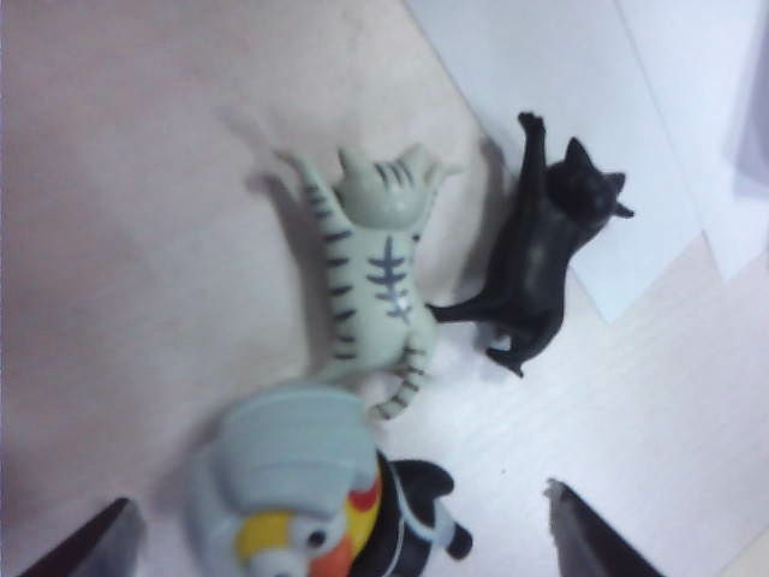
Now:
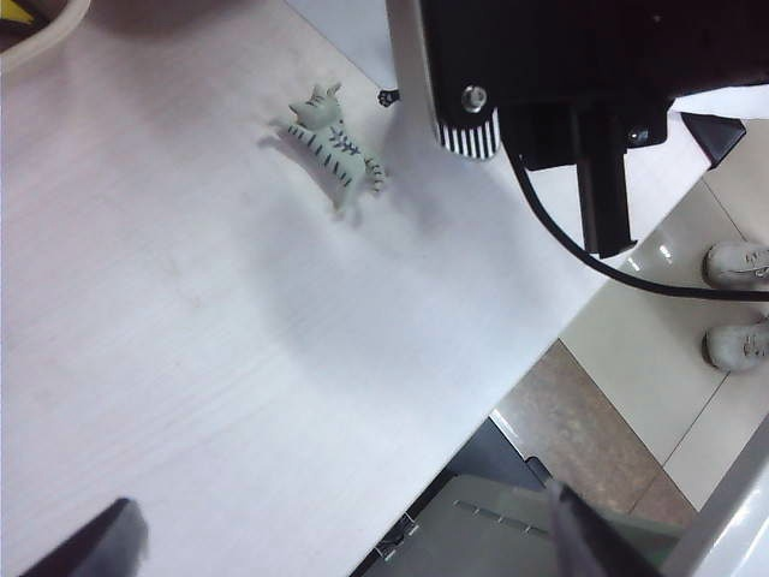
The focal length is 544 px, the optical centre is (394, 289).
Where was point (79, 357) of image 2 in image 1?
out of view
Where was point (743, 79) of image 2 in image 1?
moved
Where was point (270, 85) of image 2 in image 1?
[292, 80]
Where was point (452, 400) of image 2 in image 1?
out of view
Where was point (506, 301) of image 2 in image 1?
hidden
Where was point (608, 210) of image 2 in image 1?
moved
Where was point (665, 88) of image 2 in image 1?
moved
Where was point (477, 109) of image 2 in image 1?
moved
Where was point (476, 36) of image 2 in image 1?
out of view
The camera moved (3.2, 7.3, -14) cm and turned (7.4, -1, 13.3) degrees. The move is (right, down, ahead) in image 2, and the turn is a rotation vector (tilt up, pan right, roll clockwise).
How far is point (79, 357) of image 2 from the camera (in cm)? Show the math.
In image 1: out of view, so can't triangulate
Depth by eye ≈ 21.9 cm
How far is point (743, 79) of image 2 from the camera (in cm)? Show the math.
In image 1: it moved, so can't triangulate
Depth by eye ≈ 16.4 cm
